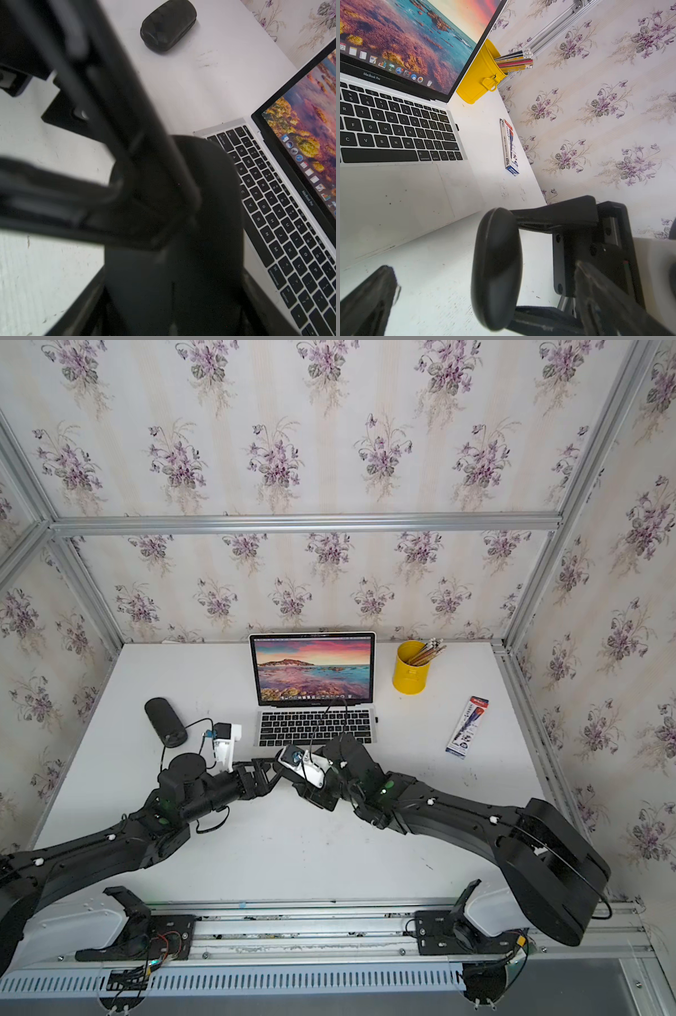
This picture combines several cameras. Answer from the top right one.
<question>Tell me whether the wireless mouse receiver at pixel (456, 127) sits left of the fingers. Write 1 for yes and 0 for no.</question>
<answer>1</answer>
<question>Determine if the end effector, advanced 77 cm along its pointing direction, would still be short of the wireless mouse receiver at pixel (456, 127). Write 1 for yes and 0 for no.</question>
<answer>0</answer>
